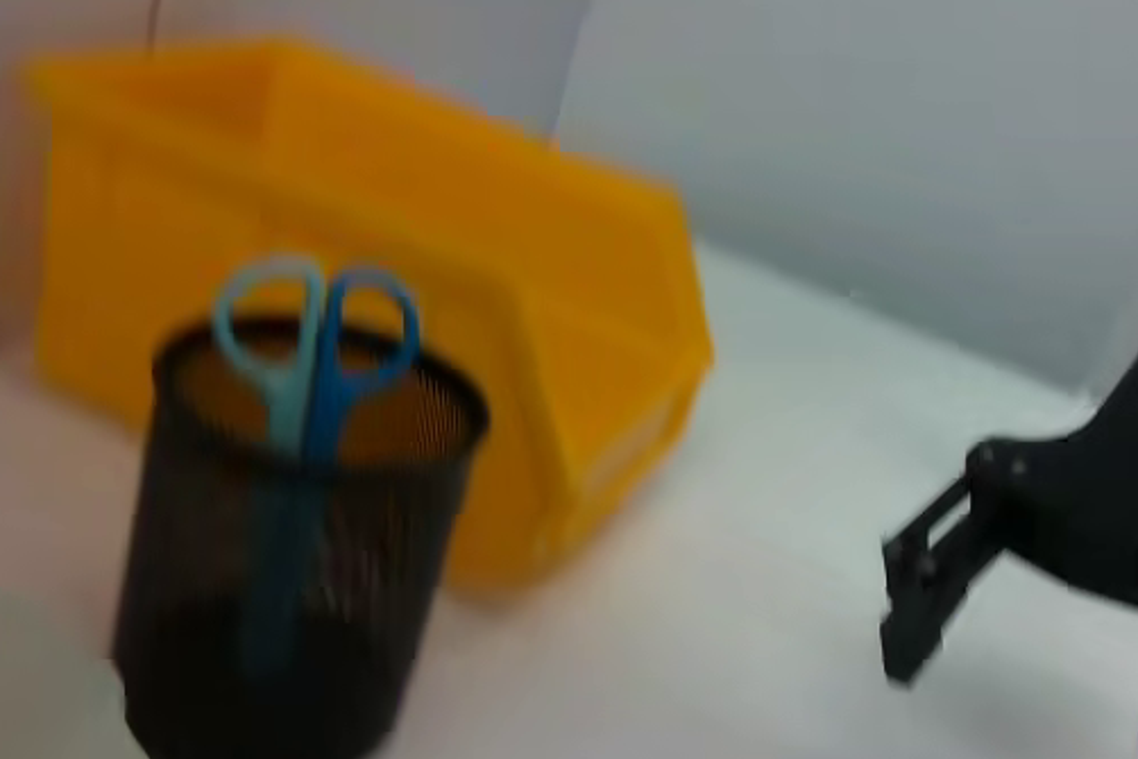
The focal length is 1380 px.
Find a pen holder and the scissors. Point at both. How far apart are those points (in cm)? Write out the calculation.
Pen holder: pixel (338, 542), depth ≈ 32.5 cm
Scissors: pixel (309, 395), depth ≈ 36.3 cm
Offset across the image ≈ 3.9 cm
Depth offset = 36.3 − 32.5 = 3.8 cm
Straight-line distance = √(offset across the image² + depth offset²) = √(3.9² + 3.8²) = 5.4 cm
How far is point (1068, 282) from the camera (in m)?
0.906
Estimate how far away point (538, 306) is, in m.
0.550
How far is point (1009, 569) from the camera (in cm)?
60.0
